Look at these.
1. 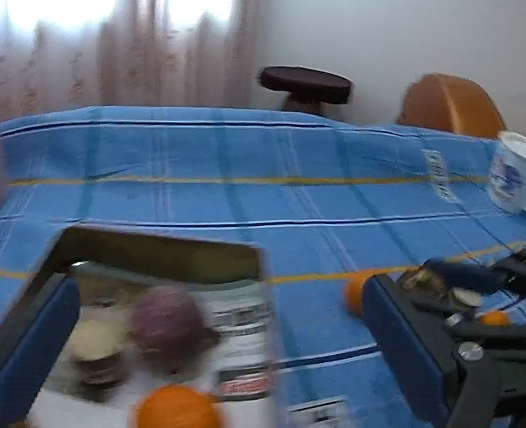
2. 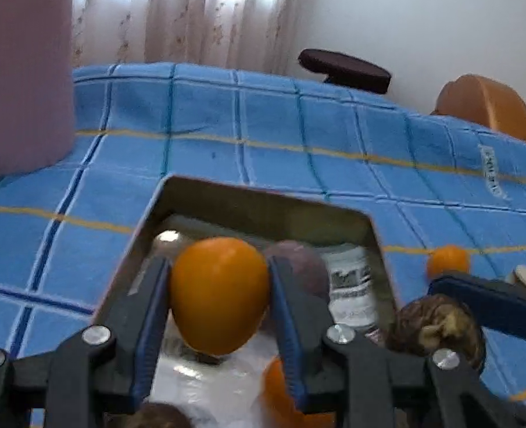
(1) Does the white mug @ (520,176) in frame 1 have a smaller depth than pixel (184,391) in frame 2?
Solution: no
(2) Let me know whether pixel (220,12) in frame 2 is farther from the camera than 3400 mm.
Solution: no
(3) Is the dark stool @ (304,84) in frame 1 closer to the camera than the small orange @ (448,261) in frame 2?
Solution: no
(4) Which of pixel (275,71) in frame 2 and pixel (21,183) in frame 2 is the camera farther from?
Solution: pixel (275,71) in frame 2
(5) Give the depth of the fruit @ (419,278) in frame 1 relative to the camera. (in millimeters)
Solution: roughly 197 mm
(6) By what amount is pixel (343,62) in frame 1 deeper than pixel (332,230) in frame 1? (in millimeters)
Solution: roughly 2000 mm
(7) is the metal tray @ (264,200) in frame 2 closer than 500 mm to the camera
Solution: yes
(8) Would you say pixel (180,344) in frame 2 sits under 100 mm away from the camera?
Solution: no
